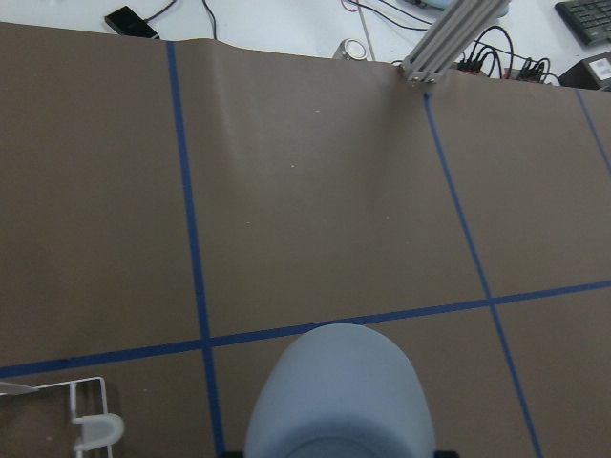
(1) How far away from the viewer does the surface at (499, 137) sit? In centimetres, please. Just the number.
Solution: 75.8
(2) Depth to the surface at (513, 403), please. In centimetres, please. Just the number.
Solution: 58.5
(3) Report the point-to-point distance between the surface at (522, 57) and the surface at (138, 67). In centimetres, please. Just the number.
Solution: 83.6
(4) Report the depth difference of the surface at (245, 20) with respect to the surface at (199, 168). In centimetres, please. Just the number.
Solution: 24.1
(5) does the surface at (138, 67) sit closer to the lens than the surface at (522, 57) does
Return a boolean.
Solution: true
(6) Give me the depth of the surface at (428, 253). In centimetres, please. Just the number.
Solution: 62.1
